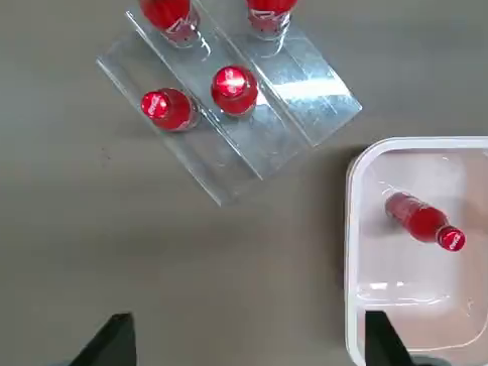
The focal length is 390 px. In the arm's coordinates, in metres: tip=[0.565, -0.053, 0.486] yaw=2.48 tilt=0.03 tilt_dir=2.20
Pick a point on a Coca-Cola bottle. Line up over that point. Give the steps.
Coca-Cola bottle: at (427, 222)
Where the gripper would land: (261, 175)
Offset right in the picture: about 0.218 m
Offset up in the picture: about -0.048 m
Picture right, in the arm's axes = (cos(yaw), sin(yaw)) = (cos(2.48), sin(2.48)) = (-0.789, 0.614)
Picture up, in the arm's axes = (-sin(yaw), cos(yaw)) = (-0.614, -0.789)
Move = offset right * picture right + offset up * picture up = 0.218 * (-0.789, 0.614) + (-0.048) * (-0.614, -0.789) = (-0.143, 0.172) m
Target = tip + move = (0.565, -0.053) + (-0.143, 0.172) = (0.422, 0.119) m
Distance to move = sqrt((-0.143)^2 + 0.172^2) = 0.224 m
Lined up before the move (within 0.02 m)? 0.224 >= 0.02, so no
